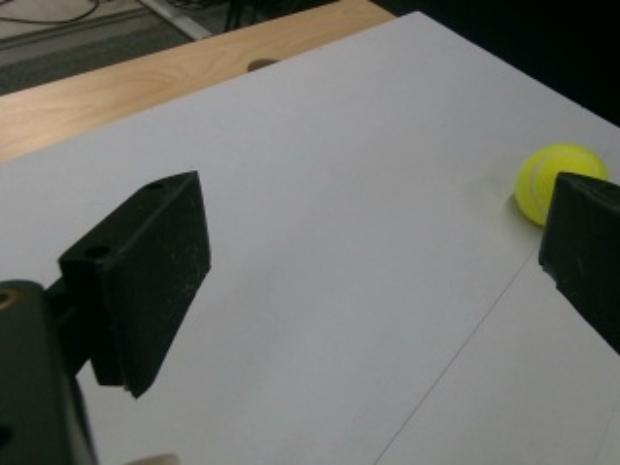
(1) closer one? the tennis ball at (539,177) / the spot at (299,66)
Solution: The tennis ball at (539,177)
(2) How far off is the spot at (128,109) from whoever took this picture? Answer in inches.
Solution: Approx. 15.2in
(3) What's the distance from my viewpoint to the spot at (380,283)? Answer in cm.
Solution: Approx. 27.5cm
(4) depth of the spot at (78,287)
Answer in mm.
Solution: Approx. 68mm
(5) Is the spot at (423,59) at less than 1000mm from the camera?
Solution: Yes
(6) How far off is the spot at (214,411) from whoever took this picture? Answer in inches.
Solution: Approx. 8.4in
